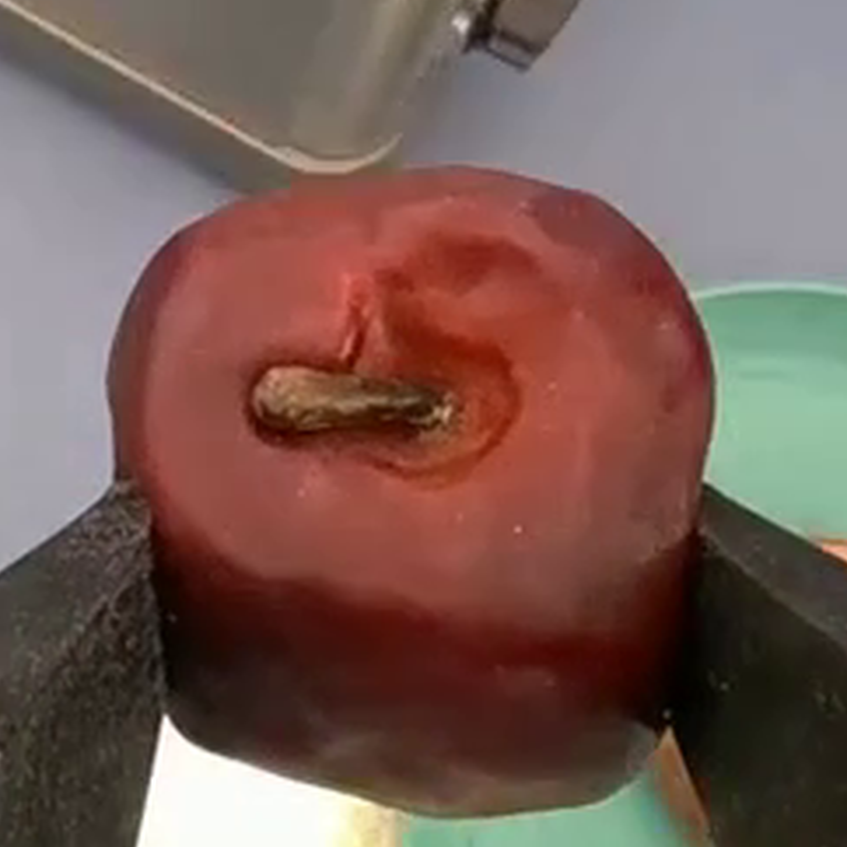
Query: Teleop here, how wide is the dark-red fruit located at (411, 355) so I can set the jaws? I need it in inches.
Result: 1.9 inches
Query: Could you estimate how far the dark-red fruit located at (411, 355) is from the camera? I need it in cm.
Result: 10.4 centimeters
